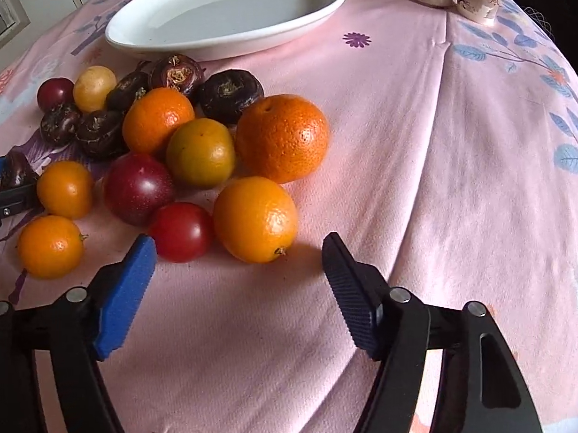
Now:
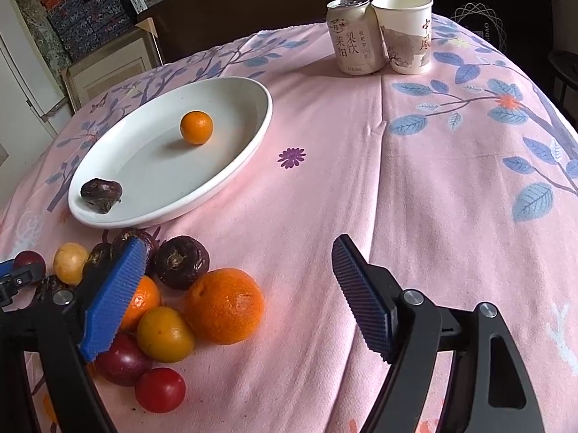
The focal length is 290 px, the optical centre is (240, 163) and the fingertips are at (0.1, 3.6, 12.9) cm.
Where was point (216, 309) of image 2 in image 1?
[285, 124]
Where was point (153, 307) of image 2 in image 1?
[191, 120]
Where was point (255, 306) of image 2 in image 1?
[320, 142]
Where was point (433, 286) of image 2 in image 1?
[488, 184]
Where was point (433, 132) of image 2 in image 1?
[491, 66]
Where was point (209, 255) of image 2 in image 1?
[264, 94]
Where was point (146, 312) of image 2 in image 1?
[181, 126]
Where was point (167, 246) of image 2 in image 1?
[219, 76]
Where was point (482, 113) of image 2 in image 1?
[535, 73]
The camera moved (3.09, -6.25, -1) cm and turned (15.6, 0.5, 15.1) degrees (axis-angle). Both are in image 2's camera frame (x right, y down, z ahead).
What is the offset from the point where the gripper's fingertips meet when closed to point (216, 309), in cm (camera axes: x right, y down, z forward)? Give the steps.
In image 1: (285, 124)
Lens distortion: too large to triangulate
Estimated depth ≈ 13.7 cm
Right of the camera ≈ -1.2 cm
Down from the camera ≈ 7.6 cm
From the fingertips = (right, down, depth) − fingertips = (-1.2, 7.6, 13.7) − (0.1, 3.6, 12.9) = (-1.3, 4.0, 0.8) cm
Is that point where the fingertips would close? no
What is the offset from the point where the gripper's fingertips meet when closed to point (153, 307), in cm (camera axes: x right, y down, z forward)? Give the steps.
In image 1: (191, 120)
Lens distortion: too large to triangulate
Estimated depth ≈ 16.6 cm
Right of the camera ≈ -5.6 cm
Down from the camera ≈ 9.4 cm
From the fingertips = (right, down, depth) − fingertips = (-5.6, 9.4, 16.6) − (0.1, 3.6, 12.9) = (-5.7, 5.8, 3.7) cm
Is that point where the fingertips would close? no
